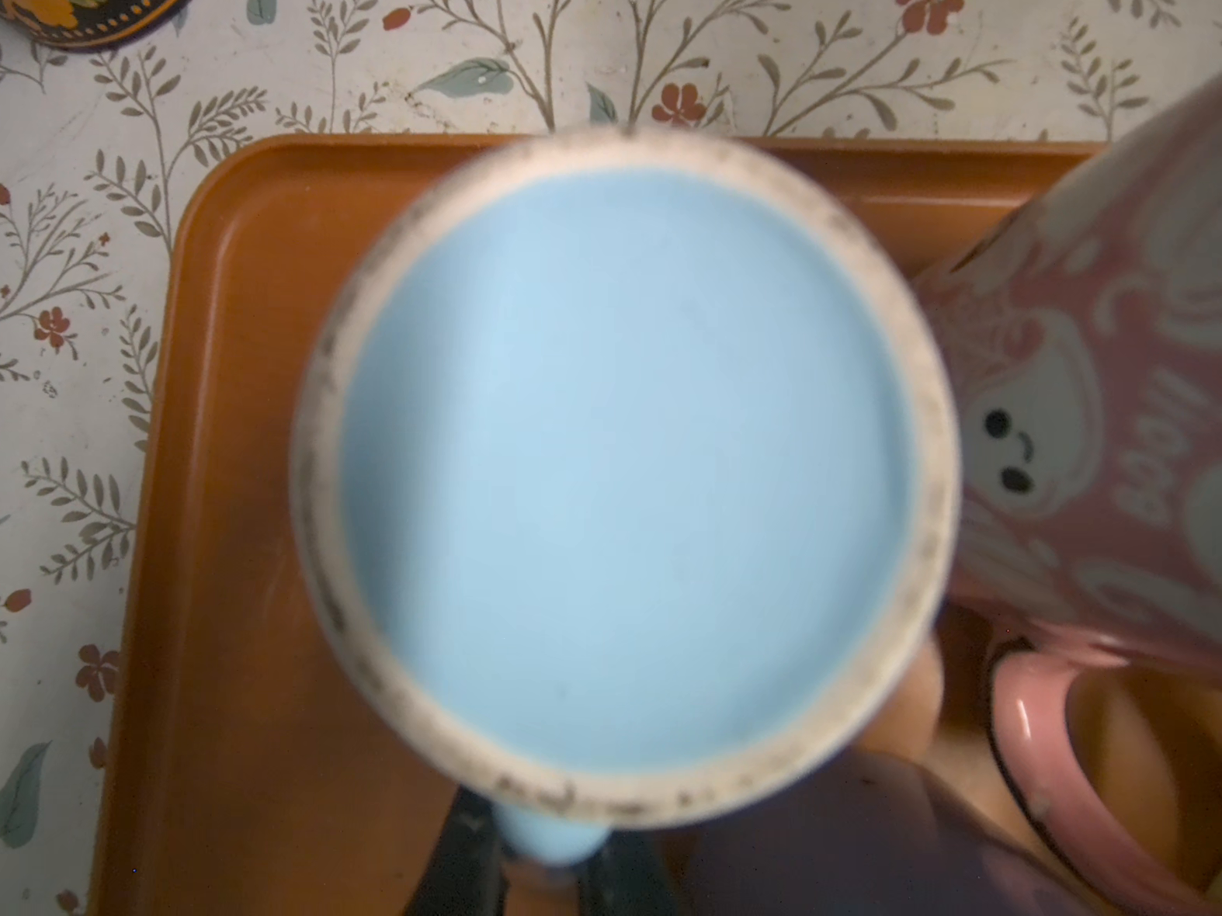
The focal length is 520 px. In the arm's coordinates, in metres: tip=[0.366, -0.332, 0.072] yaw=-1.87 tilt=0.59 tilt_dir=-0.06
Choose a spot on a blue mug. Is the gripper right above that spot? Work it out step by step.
Blue mug: pixel (626, 480)
Where the gripper would land: (567, 666)
Gap right in the picture ≈ 0.016 m
Gap up in the picture ≈ 0.043 m
Picture right, in the arm's axes = (cos(yaw), sin(yaw)) = (cos(-1.87), sin(-1.87)) = (-0.295, -0.956)
Picture up, in the arm's axes = (-sin(yaw), cos(yaw)) = (0.956, -0.295)
Move = gap right * picture right + gap up * picture up = 0.016 * (-0.295, -0.956) + 0.043 * (0.956, -0.295) = (0.036, -0.028) m
New position = tip + move = (0.366, -0.332) + (0.036, -0.028) = (0.402, -0.360) m
Length of the move = sqrt(0.036^2 + (-0.028)^2) = 0.046 m
Lined up (within 0.02 m)? 0.046 >= 0.02, so no
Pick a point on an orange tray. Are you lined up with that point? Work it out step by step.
Orange tray: pixel (269, 807)
Where the gripper would land: (567, 666)
Gap right in the picture ≈ -0.088 m
Gap up in the picture ≈ -0.040 m
Picture right, in the arm's axes = (cos(yaw), sin(yaw)) = (cos(-1.87), sin(-1.87)) = (-0.295, -0.956)
Picture up, in the arm's axes = (-sin(yaw), cos(yaw)) = (0.956, -0.295)
Move = gap right * picture right + gap up * picture up = -0.088 * (-0.295, -0.956) + (-0.040) * (0.956, -0.295) = (-0.012, 0.096) m
New position = tip + move = (0.366, -0.332) + (-0.012, 0.096) = (0.354, -0.236) m
Length of the move = sqrt((-0.012)^2 + 0.096^2) = 0.097 m
Lined up (within 0.02 m)? 0.097 >= 0.02, so no
